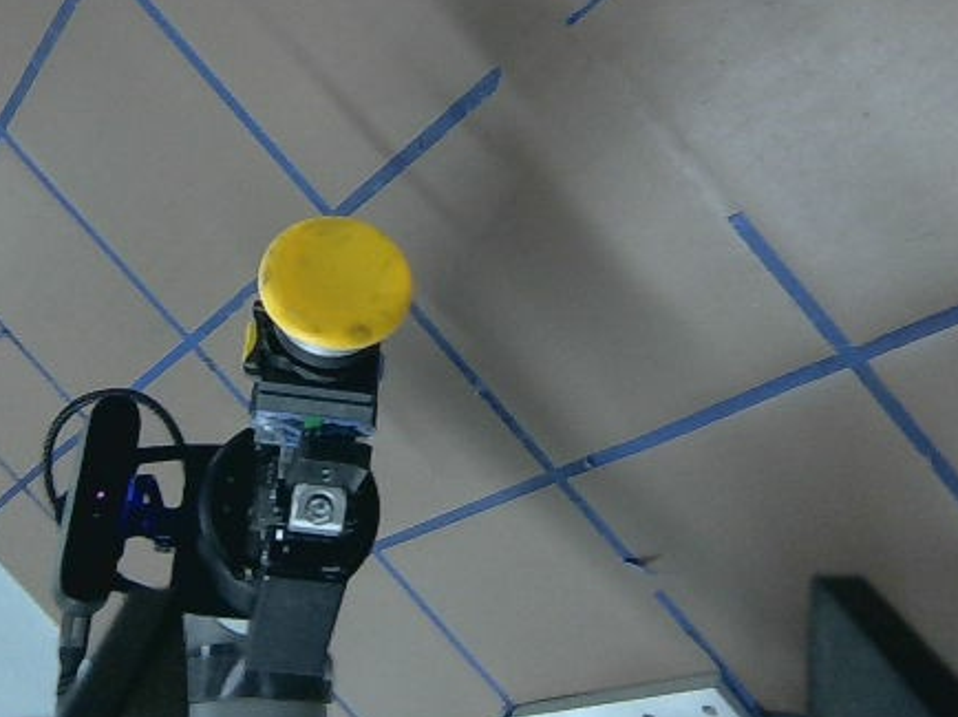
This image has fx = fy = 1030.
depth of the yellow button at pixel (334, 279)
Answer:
46.5 centimeters
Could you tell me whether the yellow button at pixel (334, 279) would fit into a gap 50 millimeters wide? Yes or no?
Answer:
No
